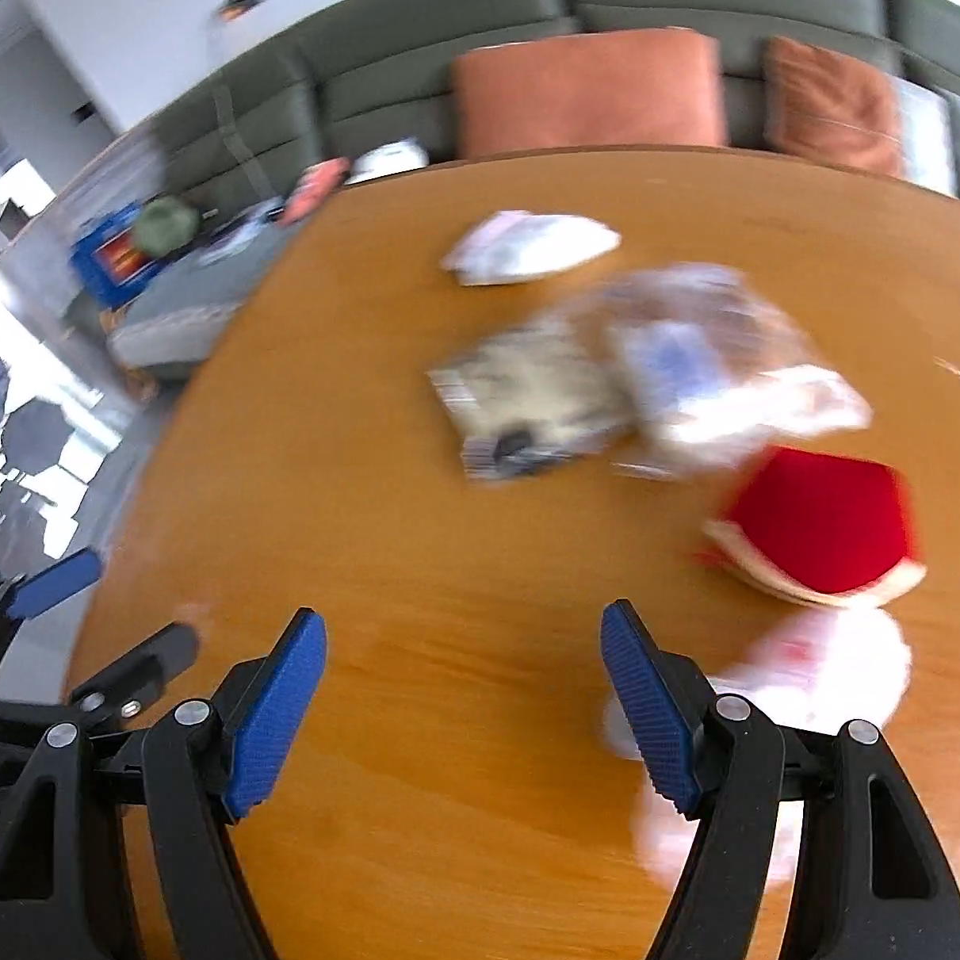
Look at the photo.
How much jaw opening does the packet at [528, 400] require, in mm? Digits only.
79
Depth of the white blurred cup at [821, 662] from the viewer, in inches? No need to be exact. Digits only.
6
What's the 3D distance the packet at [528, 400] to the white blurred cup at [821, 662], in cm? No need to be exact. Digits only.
18
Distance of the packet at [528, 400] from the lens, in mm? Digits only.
227
